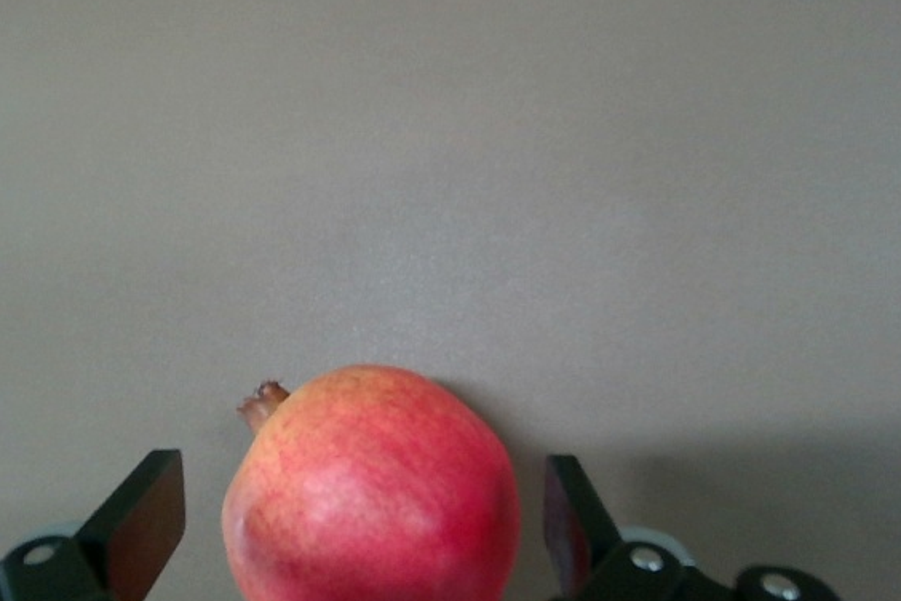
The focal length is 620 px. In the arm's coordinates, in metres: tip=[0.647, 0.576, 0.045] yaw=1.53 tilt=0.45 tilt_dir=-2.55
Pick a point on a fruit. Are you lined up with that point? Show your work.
Fruit: at (371, 497)
Spot straight below the gripper: (369, 469)
Offset right in the picture: about 0.008 m
Offset up in the picture: about -0.004 m
Picture right, in the arm's axes = (cos(yaw), sin(yaw)) = (cos(1.53), sin(1.53)) = (0.041, 0.999)
Picture up, in the arm's axes = (-sin(yaw), cos(yaw)) = (-0.999, 0.041)
Move = offset right * picture right + offset up * picture up = 0.008 * (0.041, 0.999) + (-0.004) * (-0.999, 0.041) = (0.004, 0.008) m
New position = tip + move = (0.647, 0.576) + (0.004, 0.008) = (0.651, 0.584) m
Length of the move = sqrt(0.004^2 + 0.008^2) = 0.009 m
Lined up (within 0.02 m)? 0.009 < 0.02, so yes
